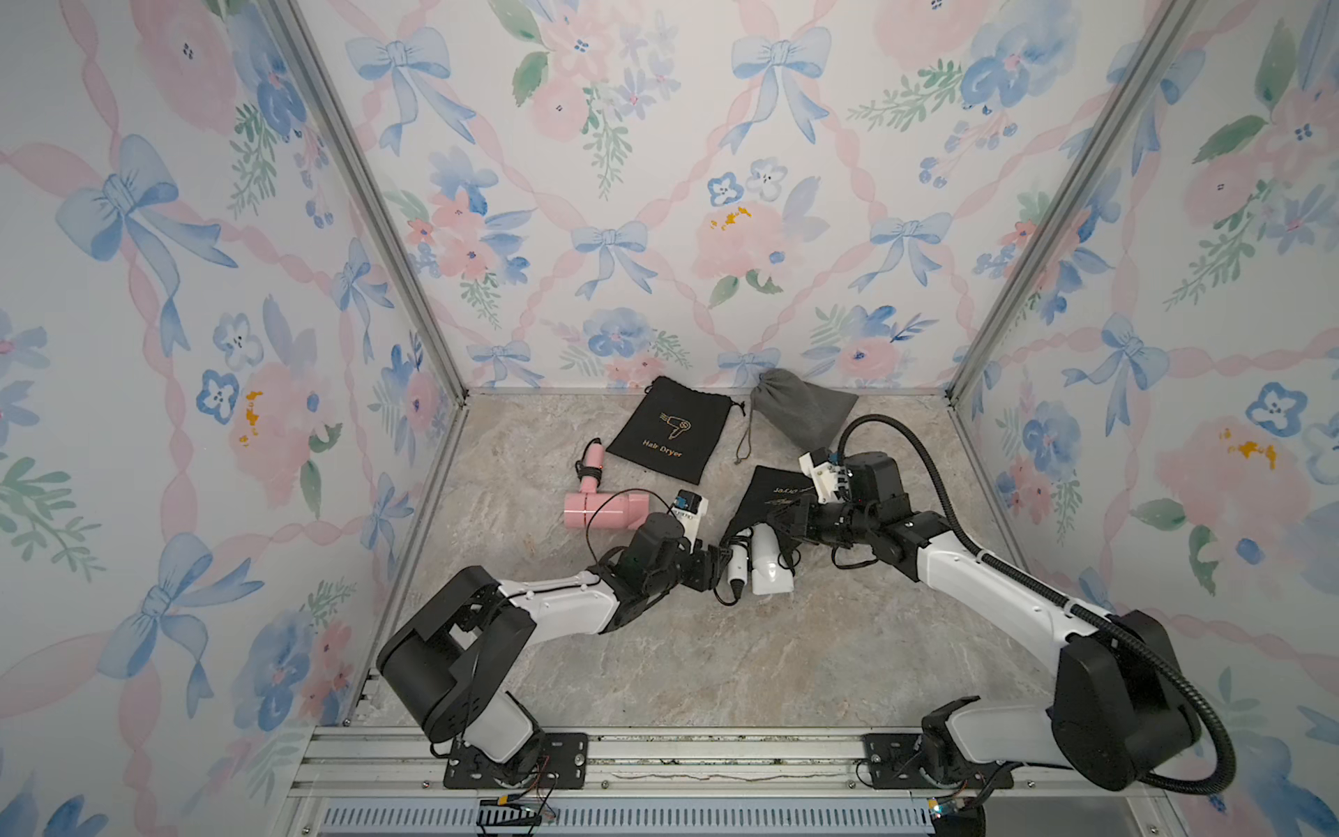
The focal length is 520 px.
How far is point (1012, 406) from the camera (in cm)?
107.4
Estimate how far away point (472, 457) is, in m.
1.111
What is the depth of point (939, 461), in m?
1.109
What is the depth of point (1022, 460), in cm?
104.2
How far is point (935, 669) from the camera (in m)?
0.843
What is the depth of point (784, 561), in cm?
87.4
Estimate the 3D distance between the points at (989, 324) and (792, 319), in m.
0.412
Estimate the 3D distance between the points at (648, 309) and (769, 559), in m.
0.568
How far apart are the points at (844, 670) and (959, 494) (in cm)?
44.6
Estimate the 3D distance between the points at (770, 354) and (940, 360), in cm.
39.3
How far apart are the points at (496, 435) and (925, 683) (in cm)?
94.3
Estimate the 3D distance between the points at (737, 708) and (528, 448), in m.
0.658
